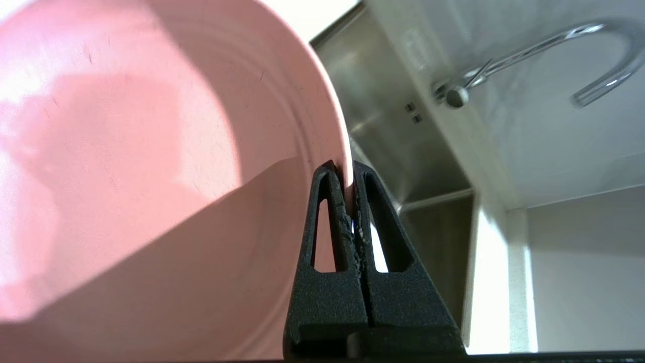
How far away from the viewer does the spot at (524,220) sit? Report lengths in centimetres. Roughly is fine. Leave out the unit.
85
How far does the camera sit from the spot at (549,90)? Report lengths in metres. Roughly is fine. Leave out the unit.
0.65
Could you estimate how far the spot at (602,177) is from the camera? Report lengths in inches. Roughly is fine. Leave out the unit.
29
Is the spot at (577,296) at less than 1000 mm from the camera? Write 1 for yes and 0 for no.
1
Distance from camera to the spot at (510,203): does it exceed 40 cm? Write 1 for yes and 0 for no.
1
